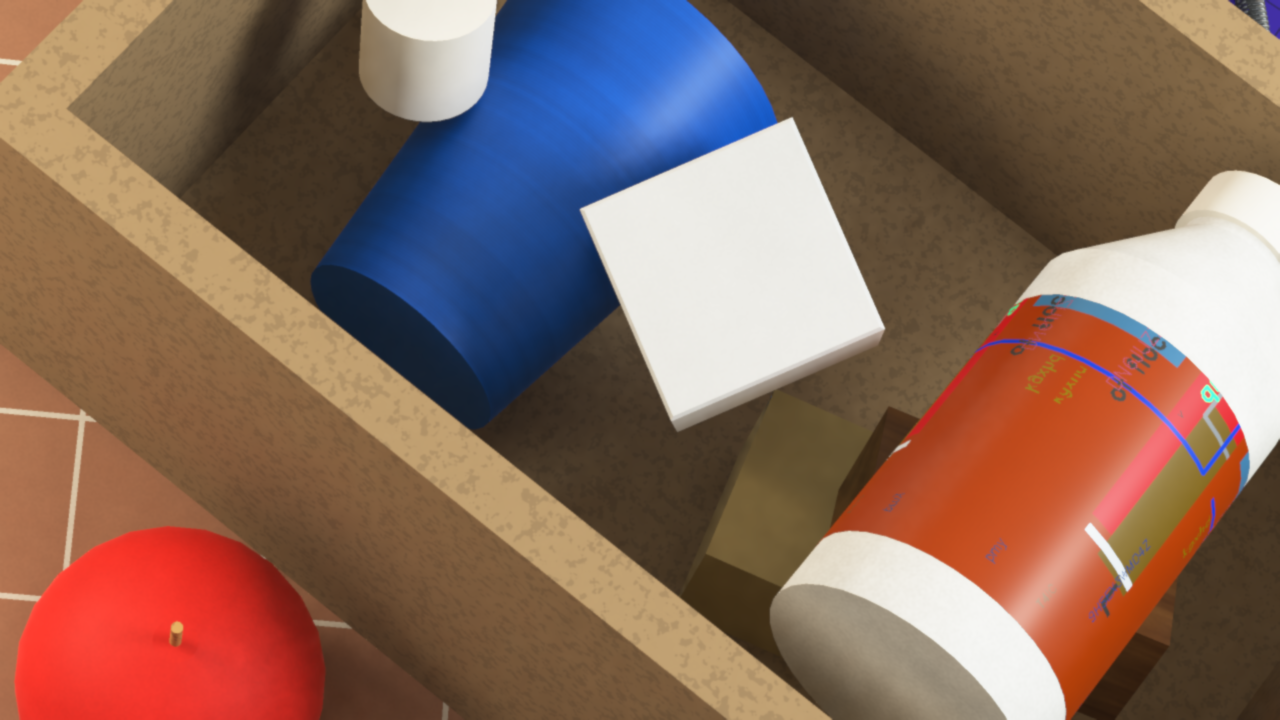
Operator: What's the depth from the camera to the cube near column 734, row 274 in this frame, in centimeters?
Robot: 71.3
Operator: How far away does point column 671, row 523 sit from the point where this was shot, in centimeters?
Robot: 80.7
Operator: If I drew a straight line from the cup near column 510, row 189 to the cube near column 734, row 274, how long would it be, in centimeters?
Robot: 6.8
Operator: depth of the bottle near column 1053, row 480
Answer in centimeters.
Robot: 68.5
